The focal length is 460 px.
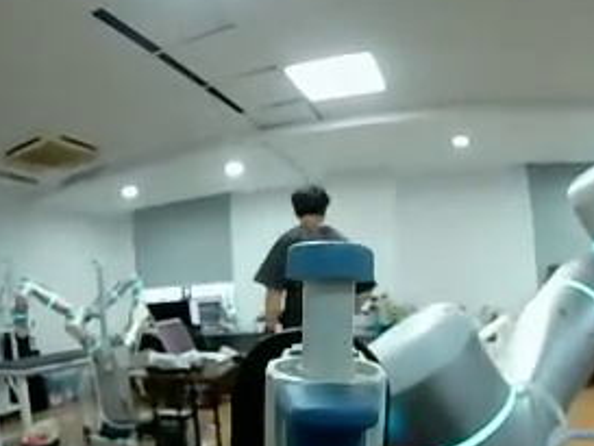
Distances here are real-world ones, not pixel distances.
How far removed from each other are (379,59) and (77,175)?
11.142 ft

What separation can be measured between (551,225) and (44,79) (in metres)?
5.147

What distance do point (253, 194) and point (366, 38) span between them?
3.493m

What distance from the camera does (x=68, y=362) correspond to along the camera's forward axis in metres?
3.019

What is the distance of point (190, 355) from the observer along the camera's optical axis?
243.0cm

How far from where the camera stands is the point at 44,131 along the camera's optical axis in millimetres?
3443

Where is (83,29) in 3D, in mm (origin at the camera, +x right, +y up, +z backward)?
(-1170, 1140, -2241)

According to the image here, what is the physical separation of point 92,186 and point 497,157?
4.503m

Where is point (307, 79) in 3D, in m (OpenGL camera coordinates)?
(0.070, 1.028, -3.179)

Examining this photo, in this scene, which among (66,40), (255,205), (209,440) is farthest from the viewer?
(255,205)

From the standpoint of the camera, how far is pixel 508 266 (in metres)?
4.860

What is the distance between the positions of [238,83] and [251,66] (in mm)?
277

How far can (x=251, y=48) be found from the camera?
2785 millimetres

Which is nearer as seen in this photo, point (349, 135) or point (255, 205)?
point (349, 135)

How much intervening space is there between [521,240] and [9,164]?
5.500 m

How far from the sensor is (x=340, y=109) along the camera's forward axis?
3872mm

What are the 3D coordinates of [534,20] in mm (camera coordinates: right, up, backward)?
(1375, 1298, -2346)

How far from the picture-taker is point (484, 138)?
420.6cm

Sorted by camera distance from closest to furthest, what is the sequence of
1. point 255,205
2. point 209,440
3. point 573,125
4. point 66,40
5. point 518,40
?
point 66,40
point 518,40
point 209,440
point 573,125
point 255,205

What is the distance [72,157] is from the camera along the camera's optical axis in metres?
4.160

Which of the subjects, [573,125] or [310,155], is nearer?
[573,125]

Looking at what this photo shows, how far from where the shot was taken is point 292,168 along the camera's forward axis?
5.116 meters
